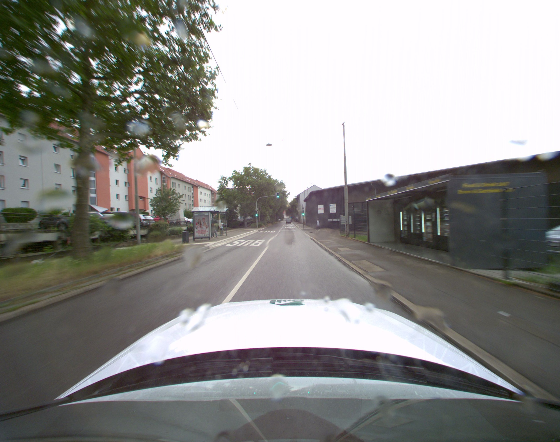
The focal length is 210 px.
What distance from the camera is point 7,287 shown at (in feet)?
13.0

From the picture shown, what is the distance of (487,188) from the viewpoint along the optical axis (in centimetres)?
572

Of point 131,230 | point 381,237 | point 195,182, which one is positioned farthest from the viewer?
point 195,182

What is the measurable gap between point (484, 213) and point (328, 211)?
24102 mm

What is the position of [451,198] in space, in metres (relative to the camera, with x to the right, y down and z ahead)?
(4.58, -0.56, 5.72)

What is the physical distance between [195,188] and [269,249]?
6705 centimetres

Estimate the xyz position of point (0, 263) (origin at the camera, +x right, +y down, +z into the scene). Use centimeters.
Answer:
(-1125, 173, 831)

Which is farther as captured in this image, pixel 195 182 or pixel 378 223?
pixel 195 182

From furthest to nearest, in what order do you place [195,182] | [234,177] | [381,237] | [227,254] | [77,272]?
[195,182] > [234,177] > [381,237] > [227,254] > [77,272]

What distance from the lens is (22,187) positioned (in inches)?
982

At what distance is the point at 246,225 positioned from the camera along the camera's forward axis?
5574 centimetres

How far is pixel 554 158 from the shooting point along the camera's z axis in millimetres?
15302

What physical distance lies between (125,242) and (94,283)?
14.4m

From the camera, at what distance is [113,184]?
39218 millimetres

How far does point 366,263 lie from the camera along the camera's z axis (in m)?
6.91

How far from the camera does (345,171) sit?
15.6m

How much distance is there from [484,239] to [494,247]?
1.09ft

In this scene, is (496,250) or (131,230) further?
(131,230)

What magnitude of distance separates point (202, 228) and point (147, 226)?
29.1ft

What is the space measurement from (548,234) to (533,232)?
1.93 m

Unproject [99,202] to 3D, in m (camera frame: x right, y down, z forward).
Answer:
(-30.36, -2.84, 34.40)

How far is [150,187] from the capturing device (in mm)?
49928

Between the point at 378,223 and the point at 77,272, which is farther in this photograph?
the point at 378,223
